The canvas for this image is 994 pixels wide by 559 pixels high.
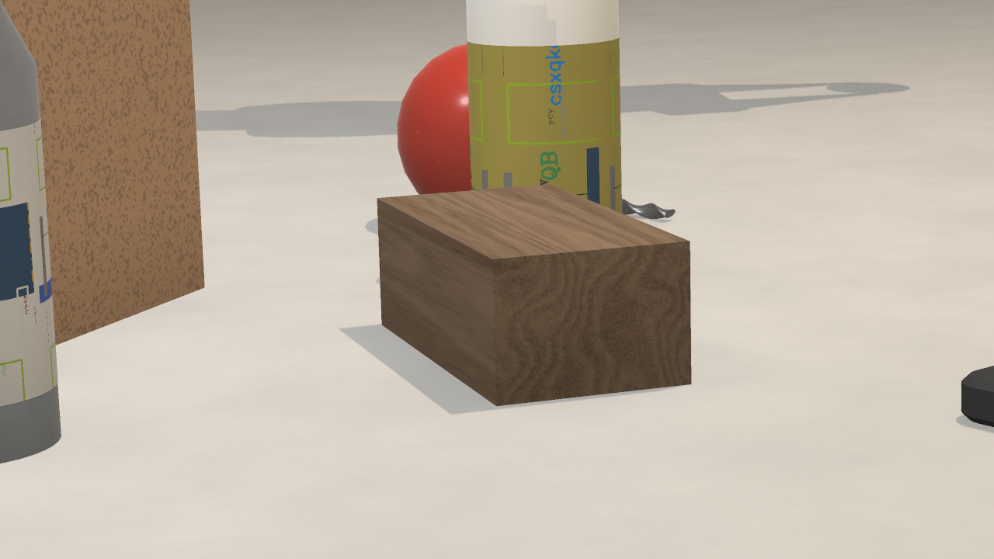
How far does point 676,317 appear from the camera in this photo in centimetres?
64.9

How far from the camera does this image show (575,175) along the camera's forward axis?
2.567ft

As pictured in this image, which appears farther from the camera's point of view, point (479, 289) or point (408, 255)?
point (408, 255)

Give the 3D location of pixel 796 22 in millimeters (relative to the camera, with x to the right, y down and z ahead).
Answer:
(225, -193, 1729)

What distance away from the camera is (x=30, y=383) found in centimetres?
59.6

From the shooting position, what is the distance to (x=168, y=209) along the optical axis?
0.782 m

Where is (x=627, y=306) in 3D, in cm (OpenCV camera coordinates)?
(3.6, 0.7, 64.3)

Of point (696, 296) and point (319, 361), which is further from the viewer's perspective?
point (696, 296)

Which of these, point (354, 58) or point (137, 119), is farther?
point (354, 58)

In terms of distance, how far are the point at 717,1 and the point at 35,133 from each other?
4.530 ft

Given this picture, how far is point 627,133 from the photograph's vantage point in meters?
1.163

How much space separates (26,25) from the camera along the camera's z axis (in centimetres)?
70.1

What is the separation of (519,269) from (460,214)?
0.236 feet

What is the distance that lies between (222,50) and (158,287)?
0.877 m

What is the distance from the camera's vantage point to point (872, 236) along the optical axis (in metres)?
0.869

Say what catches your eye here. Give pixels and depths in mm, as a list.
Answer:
- block (536, 293): 633 mm

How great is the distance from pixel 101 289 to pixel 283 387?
0.110m

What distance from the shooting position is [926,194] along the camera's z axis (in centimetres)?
95.8
